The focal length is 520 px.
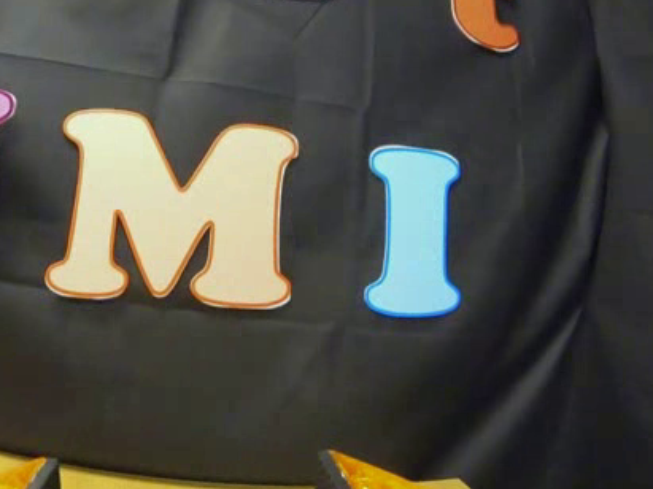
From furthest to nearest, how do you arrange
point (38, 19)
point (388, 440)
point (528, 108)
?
point (528, 108)
point (388, 440)
point (38, 19)

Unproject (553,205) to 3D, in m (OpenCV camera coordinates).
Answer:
(0.456, -0.082, 0.929)

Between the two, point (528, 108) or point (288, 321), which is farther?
point (528, 108)

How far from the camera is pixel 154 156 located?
0.689 meters

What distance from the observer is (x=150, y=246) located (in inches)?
26.89

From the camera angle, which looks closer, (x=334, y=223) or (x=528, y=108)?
(x=334, y=223)

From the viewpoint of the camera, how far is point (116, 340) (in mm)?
668

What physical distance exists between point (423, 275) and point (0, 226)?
0.656 m

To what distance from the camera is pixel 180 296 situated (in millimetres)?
698

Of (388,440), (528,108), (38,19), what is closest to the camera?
(38,19)

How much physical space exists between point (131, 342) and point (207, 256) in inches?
7.13

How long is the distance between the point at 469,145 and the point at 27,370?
0.842 metres

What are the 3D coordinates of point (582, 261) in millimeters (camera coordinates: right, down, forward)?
(544, 40, 965)

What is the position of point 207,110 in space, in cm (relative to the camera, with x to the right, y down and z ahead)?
(-17.3, -23.2, 72.7)

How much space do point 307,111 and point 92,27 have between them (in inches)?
14.68

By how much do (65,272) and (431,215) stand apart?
58.1cm

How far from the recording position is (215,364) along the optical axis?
714 mm

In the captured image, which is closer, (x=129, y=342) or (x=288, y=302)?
(x=129, y=342)

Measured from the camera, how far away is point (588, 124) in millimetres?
984

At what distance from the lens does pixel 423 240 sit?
82.6 centimetres

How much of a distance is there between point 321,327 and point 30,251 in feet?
1.476

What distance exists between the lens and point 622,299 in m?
0.912

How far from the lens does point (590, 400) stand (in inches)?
36.42
